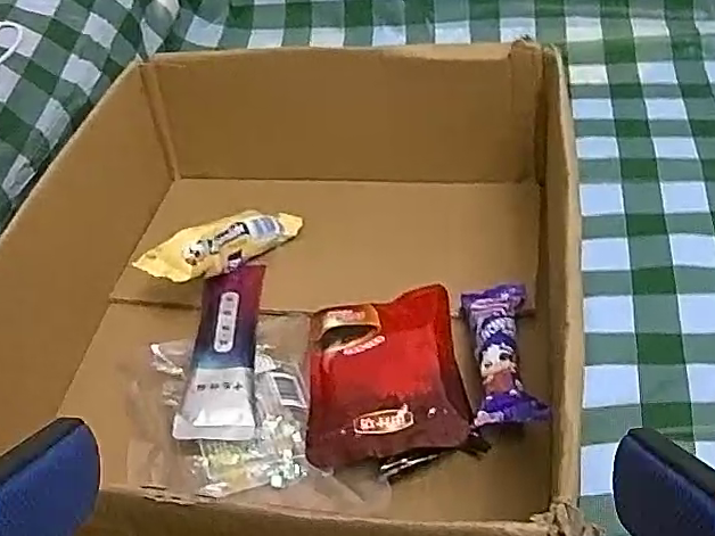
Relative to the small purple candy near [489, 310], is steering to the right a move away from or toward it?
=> Toward
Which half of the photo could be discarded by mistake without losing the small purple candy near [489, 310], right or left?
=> Left
